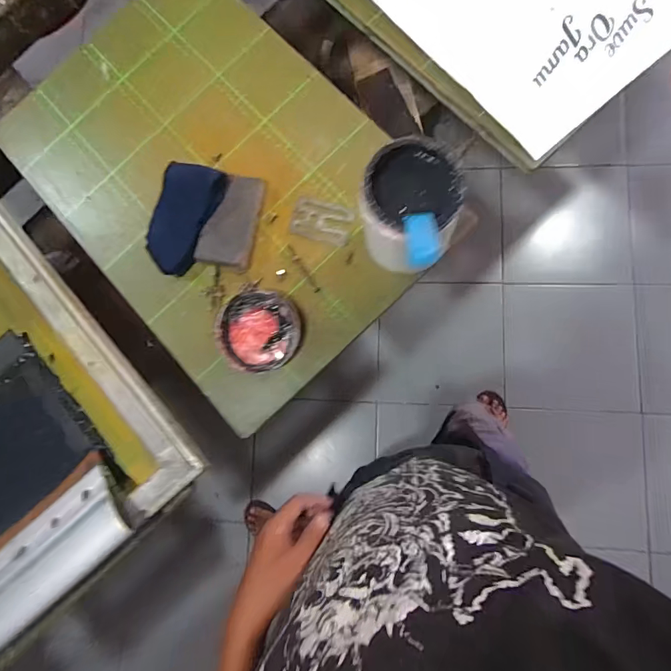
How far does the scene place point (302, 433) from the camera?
4.797 ft

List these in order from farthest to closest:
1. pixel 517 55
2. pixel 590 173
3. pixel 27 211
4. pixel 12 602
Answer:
pixel 590 173, pixel 27 211, pixel 517 55, pixel 12 602

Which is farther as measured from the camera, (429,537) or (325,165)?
(325,165)

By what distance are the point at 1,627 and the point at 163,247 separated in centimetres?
47.3

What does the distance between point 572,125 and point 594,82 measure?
59mm

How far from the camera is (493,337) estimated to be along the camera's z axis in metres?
1.417

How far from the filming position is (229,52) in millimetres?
621

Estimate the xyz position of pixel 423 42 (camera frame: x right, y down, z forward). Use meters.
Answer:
(0.116, -0.387, 0.584)

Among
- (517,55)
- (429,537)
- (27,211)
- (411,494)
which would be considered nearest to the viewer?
(429,537)

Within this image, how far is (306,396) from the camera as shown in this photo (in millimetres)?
1467

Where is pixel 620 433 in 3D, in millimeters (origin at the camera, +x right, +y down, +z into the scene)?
(893, 308, 1384)

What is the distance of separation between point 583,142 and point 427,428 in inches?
41.33

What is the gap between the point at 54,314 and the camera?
559 millimetres

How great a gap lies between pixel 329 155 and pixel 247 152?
0.112 meters

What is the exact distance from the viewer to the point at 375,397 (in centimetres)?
142.8

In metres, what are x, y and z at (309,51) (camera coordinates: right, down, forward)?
(-0.077, -0.829, 1.288)

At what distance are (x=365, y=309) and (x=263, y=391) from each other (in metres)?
0.163

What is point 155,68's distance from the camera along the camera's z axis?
2.064 ft

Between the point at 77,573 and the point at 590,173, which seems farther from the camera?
the point at 590,173

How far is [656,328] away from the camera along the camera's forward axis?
1.314 meters

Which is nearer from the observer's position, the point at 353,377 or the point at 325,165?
the point at 325,165

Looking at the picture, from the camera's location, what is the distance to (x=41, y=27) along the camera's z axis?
675mm

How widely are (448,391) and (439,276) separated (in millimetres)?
368
